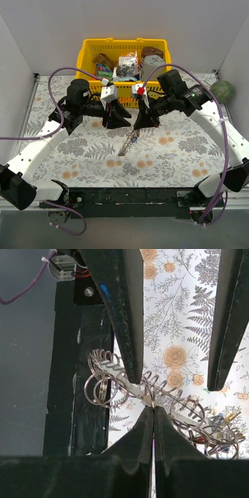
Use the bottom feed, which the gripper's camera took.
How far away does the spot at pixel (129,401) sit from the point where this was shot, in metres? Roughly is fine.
0.45 m
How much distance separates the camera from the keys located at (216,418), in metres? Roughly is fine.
0.39 m
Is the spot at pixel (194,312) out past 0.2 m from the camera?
yes
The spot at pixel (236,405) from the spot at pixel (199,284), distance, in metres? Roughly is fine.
0.23 m
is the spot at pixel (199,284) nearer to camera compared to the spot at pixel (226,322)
no
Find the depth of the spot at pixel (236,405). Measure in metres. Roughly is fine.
0.40 m
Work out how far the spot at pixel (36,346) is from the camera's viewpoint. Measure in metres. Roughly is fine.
0.54 m
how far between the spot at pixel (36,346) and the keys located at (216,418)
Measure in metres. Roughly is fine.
0.37 m
